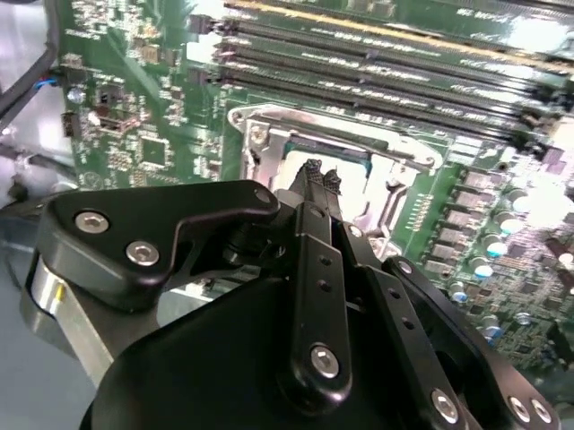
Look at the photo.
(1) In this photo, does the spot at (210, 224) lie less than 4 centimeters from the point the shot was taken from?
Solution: No
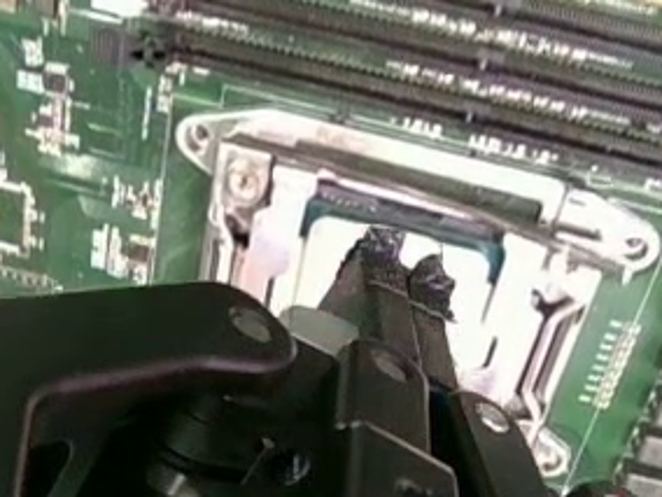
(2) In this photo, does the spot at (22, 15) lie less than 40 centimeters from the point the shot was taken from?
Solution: Yes
